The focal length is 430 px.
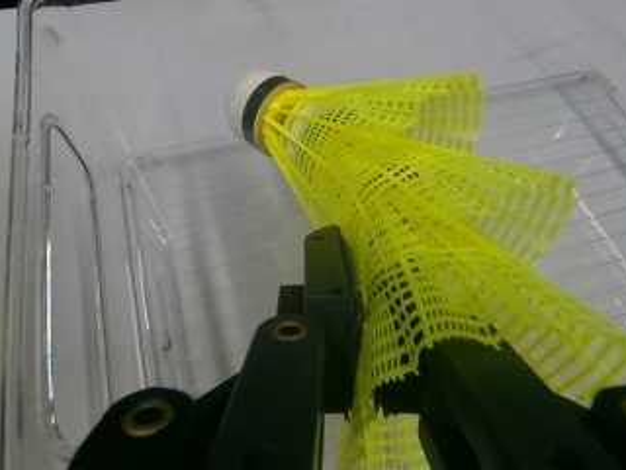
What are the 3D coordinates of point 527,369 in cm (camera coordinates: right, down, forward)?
(3.1, 1.9, 6.0)

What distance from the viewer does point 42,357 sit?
146 millimetres

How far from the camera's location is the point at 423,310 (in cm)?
7.1

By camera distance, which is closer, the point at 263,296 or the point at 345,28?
the point at 263,296

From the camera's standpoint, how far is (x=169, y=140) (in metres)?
0.192

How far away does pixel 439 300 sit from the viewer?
7.3cm

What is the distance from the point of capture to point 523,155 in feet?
0.662

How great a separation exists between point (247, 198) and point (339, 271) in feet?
0.346

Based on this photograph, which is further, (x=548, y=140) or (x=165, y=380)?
(x=548, y=140)

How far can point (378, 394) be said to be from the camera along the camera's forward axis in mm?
72

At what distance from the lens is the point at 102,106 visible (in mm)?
199

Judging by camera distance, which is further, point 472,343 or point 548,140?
point 548,140

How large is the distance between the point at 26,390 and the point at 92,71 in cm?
15.0

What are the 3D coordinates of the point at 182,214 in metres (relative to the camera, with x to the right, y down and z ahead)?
(-0.053, -0.008, 0.175)

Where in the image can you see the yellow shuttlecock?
(431, 235)

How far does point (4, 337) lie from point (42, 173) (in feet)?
0.231

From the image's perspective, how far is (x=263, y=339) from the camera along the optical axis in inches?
2.65

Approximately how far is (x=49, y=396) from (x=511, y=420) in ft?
0.480
